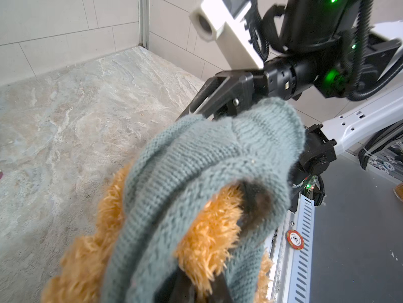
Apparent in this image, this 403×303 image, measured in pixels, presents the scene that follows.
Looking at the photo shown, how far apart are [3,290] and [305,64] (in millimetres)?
482

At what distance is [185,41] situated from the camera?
0.751 meters

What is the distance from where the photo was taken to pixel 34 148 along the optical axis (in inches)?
14.29

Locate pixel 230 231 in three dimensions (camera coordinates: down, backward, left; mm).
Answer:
(34, -75, -13)

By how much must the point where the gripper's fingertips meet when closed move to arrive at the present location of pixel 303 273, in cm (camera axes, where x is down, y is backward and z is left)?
(17.5, -23.9, -20.8)

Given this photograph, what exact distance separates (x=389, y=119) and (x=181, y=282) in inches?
17.61

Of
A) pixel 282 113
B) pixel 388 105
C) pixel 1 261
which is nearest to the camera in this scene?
pixel 282 113

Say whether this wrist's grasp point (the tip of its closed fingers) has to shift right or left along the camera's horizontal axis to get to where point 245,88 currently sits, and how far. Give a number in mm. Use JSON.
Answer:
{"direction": "right", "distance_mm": 47}

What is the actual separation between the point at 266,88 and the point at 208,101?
60 mm

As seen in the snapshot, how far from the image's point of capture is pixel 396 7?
17.96 inches

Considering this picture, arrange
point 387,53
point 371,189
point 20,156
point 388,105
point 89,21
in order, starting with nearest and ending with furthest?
point 387,53
point 388,105
point 20,156
point 371,189
point 89,21

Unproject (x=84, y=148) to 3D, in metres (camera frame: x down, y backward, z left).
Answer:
(-0.006, -0.392, 0.274)

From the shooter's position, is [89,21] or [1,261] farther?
[89,21]

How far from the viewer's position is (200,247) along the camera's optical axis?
0.066 m

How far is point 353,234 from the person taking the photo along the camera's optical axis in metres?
0.423

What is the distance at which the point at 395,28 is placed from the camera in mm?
225

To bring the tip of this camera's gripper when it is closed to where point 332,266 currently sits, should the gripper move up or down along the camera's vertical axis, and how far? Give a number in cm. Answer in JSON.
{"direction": "down", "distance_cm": 17.7}

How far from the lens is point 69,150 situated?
379mm

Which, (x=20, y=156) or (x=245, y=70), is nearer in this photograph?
(x=245, y=70)

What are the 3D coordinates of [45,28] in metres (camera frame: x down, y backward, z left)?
(-0.328, -0.499, 0.447)

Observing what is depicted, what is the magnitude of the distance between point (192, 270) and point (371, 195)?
0.724m

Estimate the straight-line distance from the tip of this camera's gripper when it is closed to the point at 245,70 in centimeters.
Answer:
17.9

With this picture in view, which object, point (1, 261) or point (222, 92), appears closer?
point (222, 92)

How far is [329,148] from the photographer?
0.349 m

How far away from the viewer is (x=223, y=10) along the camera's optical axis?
0.159 m

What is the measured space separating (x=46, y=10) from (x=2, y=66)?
0.187m

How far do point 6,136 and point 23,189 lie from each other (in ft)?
0.479
